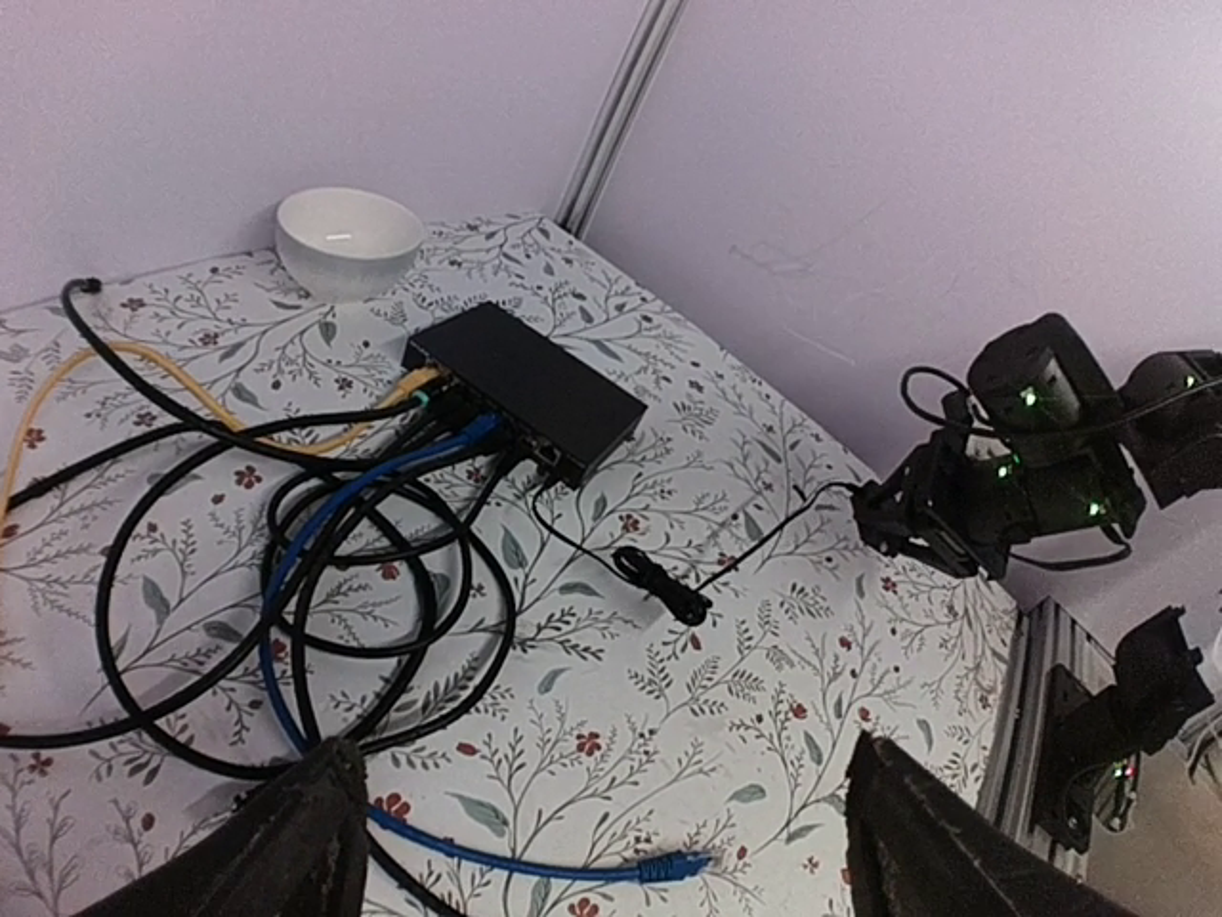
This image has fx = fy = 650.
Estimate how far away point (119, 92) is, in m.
0.300
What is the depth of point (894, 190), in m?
0.577
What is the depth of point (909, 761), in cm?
8.0
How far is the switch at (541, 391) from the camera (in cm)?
48.0
